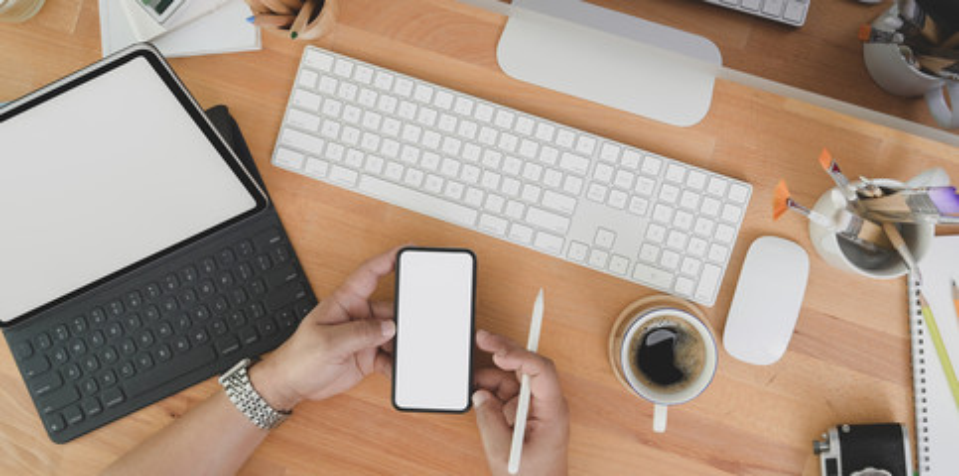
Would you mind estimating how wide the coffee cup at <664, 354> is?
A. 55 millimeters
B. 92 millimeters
B.

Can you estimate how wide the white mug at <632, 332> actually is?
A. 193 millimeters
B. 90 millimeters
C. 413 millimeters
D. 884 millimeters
B.

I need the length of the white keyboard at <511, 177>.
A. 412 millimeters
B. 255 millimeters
A.

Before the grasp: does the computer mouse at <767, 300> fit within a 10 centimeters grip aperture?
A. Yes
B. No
A.

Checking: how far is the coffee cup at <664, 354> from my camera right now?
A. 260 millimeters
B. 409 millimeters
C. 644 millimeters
C.

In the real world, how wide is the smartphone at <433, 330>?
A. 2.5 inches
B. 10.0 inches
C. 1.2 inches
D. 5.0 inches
A.

